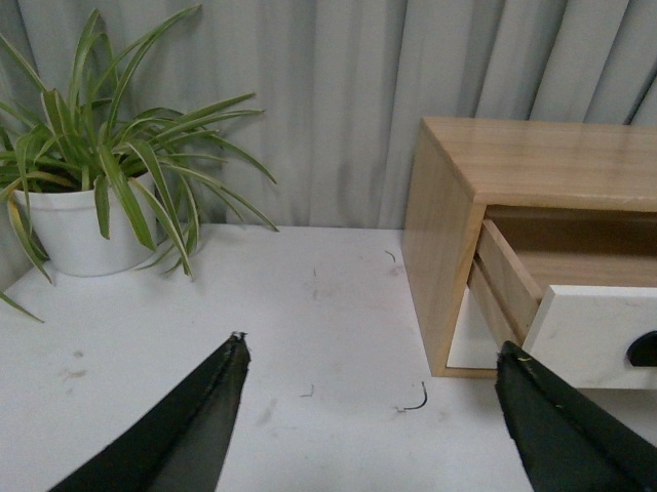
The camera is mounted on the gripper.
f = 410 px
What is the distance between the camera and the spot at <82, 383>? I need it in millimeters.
about 405 mm
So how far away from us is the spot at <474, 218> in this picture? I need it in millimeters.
about 331 mm
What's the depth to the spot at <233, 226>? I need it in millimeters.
about 703 mm
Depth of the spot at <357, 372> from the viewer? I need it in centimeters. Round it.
about 43 cm
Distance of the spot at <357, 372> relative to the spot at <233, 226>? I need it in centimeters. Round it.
about 37 cm
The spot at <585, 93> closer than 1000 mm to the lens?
yep
